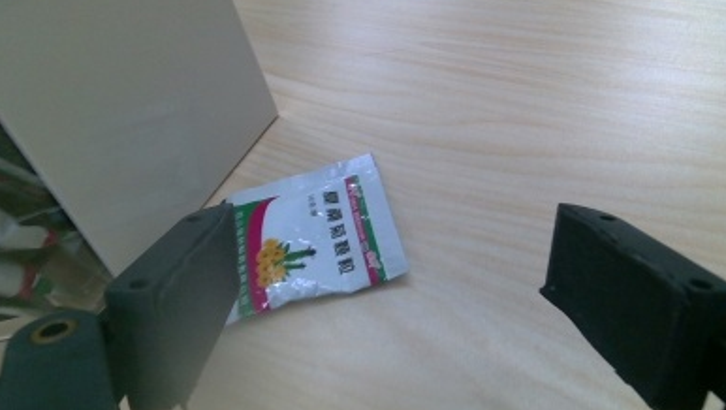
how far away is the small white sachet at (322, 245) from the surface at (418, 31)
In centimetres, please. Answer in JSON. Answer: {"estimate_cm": 16.7}
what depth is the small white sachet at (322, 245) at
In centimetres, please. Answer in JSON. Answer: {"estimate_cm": 18.9}
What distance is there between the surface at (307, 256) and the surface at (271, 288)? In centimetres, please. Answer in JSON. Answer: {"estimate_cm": 2.1}
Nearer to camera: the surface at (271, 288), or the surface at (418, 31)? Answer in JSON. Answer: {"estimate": "surface at (271, 288)"}
